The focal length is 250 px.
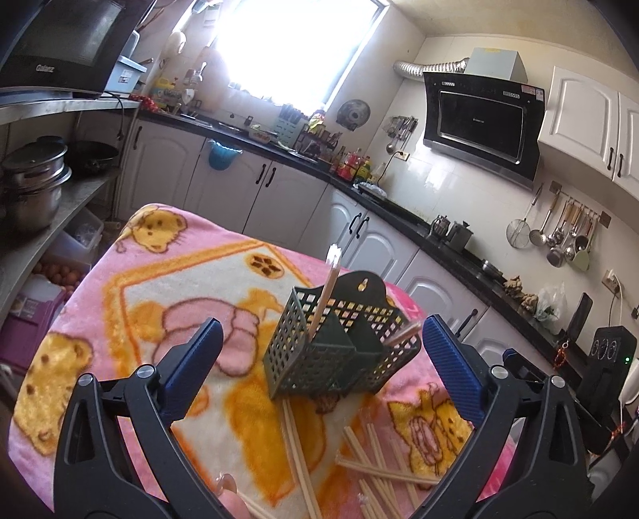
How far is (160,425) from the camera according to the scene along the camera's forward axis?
44 mm

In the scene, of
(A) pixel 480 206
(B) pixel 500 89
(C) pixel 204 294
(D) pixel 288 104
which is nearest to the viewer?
(C) pixel 204 294

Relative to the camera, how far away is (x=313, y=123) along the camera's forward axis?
1.760 metres

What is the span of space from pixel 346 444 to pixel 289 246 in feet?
5.016

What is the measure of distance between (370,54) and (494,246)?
190.3cm

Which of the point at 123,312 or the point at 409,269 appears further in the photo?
the point at 409,269

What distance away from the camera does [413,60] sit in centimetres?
178.1

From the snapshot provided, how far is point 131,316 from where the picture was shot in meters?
0.241

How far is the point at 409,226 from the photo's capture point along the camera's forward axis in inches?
40.97

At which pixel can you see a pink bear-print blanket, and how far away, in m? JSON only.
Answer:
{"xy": [120, 280], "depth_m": 0.274}

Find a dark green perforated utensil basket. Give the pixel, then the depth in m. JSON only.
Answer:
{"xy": [340, 351], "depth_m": 0.243}

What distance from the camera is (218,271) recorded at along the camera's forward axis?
0.425 m

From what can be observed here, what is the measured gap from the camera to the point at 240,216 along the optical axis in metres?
1.435

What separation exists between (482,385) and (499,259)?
4.638ft

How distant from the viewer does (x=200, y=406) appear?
0.200 meters

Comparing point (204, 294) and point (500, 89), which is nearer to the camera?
point (204, 294)

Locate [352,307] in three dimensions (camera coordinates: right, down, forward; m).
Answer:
(0.043, 0.069, 0.313)

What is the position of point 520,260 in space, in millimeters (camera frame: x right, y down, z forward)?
(1082, 34, 999)

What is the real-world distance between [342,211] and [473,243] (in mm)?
816
